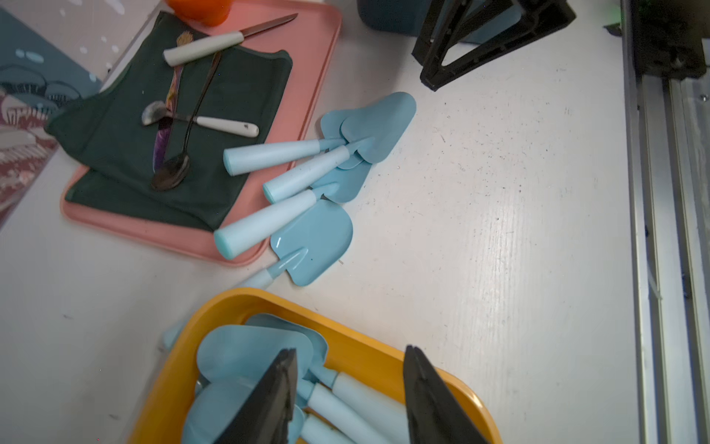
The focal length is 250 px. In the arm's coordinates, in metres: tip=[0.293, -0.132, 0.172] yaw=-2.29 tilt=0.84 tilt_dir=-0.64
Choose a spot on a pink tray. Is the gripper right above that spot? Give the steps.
Pink tray: pixel (314, 76)
Going straight down, the gripper lands at: (362, 338)
Error right in the picture ≈ -0.063 m
Error up in the picture ≈ 0.309 m
Picture right, in the arm's axes = (cos(yaw), sin(yaw)) = (cos(-2.29), sin(-2.29)) = (-0.659, -0.752)
Picture up, in the arm's axes = (-sin(yaw), cos(yaw)) = (0.752, -0.659)
Move = error right × picture right + error up × picture up = -0.063 × (-0.659, -0.752) + 0.309 × (0.752, -0.659) = (0.274, -0.156) m
New position = tip + move = (0.293, -0.132) + (0.274, -0.156) = (0.567, -0.288) m
Distance to move = √(0.274² + (-0.156)²) = 0.315 m
Lined up (within 0.02 m)? 0.315 ≥ 0.02, so no
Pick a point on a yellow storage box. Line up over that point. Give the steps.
Yellow storage box: pixel (364, 345)
Going straight down, the gripper lands at: (362, 338)
Error right in the picture ≈ 0.001 m
Error up in the picture ≈ -0.006 m
Picture right, in the arm's axes = (cos(yaw), sin(yaw)) = (cos(-2.29), sin(-2.29)) = (-0.659, -0.752)
Picture up, in the arm's axes = (-sin(yaw), cos(yaw)) = (0.752, -0.659)
Move = error right × picture right + error up × picture up = 0.001 × (-0.659, -0.752) + (-0.006) × (0.752, -0.659) = (-0.005, 0.003) m
New position = tip + move = (0.293, -0.132) + (-0.005, 0.003) = (0.288, -0.129) m
Distance to move = √((-0.005)² + 0.003²) = 0.006 m
Lined up already (within 0.02 m)? 0.006 < 0.02, so yes
